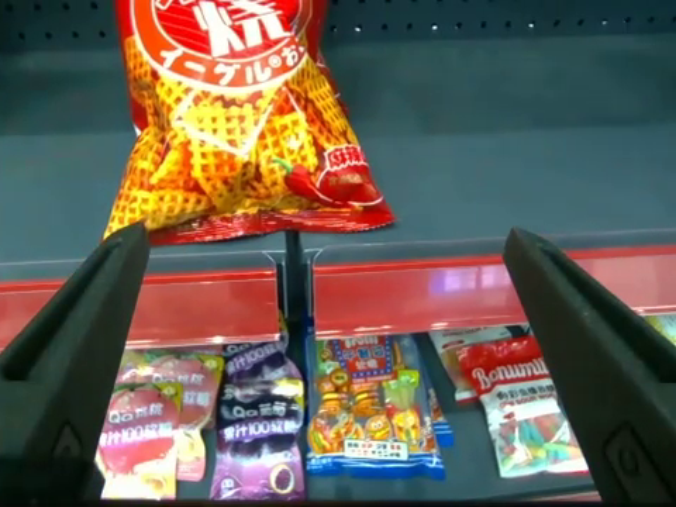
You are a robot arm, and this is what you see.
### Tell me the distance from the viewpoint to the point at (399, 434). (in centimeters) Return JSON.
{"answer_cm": 53.9}

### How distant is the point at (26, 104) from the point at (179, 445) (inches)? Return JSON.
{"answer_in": 15.0}

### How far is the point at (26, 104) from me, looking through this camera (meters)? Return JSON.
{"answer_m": 0.336}

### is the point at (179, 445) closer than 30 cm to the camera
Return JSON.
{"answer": false}

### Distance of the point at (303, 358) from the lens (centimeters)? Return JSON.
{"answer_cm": 60.6}

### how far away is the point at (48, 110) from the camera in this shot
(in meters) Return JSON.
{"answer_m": 0.331}

